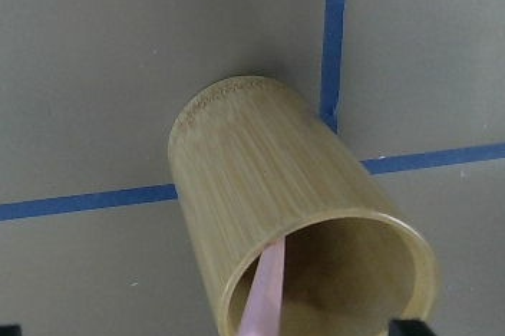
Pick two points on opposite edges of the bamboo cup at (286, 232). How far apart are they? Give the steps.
Physical size ~ 7.8 cm
Edge pixels: (209, 298), (363, 168)
Size in pixels = sqrt((363 - 209)**2 + (298 - 168)**2) = 202 px
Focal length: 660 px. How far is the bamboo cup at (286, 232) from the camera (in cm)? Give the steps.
Distance from the camera = focal length * physical size / size in pixels = 660 * 7.8 / 202 = 25.5 cm
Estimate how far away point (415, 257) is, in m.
0.243
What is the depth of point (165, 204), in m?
0.365
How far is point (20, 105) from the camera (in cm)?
33.2
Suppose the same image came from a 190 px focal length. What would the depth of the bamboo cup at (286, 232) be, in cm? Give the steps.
Distance from the camera = focal length * physical size / size in pixels = 190 * 7.8 / 202 = 7.3 cm
